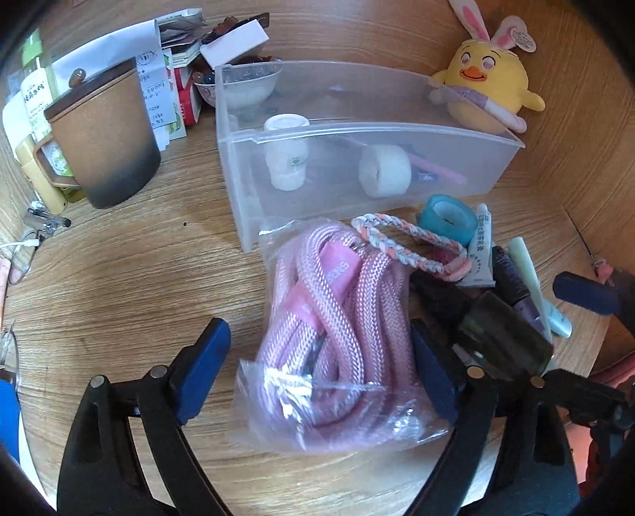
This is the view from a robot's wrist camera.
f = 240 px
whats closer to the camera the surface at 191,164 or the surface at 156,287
The surface at 156,287, it seems.
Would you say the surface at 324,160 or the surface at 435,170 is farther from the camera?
The surface at 435,170, it's more distant.
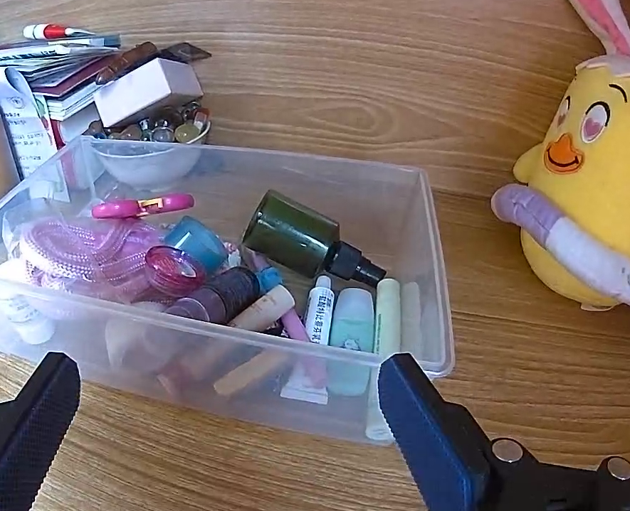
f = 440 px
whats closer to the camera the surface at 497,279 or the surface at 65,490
The surface at 65,490, it seems.
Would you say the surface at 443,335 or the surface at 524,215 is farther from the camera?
The surface at 524,215, it's more distant.
